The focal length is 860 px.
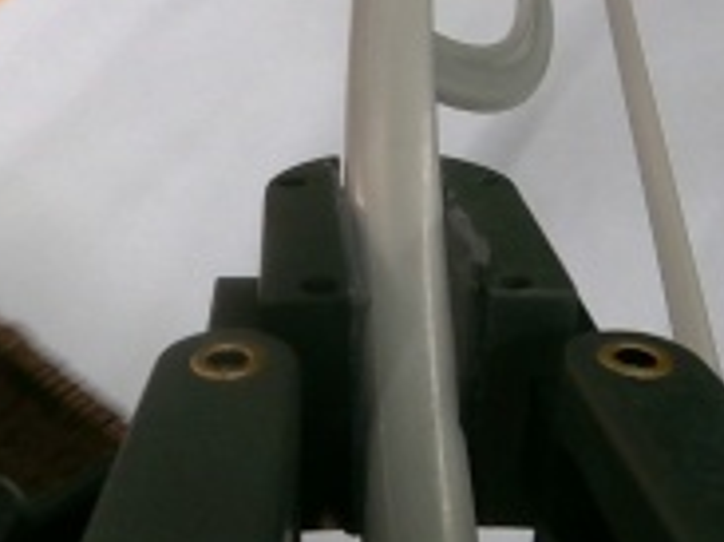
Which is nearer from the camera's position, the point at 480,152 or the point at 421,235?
the point at 421,235

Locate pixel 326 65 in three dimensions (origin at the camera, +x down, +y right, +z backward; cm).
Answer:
(-10.3, -1.8, -43.6)

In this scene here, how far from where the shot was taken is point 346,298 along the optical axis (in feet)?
0.28

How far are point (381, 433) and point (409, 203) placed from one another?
0.03 metres

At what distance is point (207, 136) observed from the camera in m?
0.41

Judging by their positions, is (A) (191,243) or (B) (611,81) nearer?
(A) (191,243)

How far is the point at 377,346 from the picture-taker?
88mm

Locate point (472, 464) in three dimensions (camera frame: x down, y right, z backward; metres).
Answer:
(0.021, 0.012, -0.091)

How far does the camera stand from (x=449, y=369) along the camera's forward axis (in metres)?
0.09

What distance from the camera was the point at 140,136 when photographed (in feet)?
1.33

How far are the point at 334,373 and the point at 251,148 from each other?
0.33 meters

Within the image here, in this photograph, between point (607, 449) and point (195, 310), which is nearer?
point (607, 449)

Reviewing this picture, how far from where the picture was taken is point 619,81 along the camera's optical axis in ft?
1.48

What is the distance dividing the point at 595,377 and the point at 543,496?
16 mm

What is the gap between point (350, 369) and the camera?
3.42 inches

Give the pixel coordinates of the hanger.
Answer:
(401, 235)

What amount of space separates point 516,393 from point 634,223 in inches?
13.32

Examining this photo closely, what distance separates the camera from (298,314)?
86 millimetres
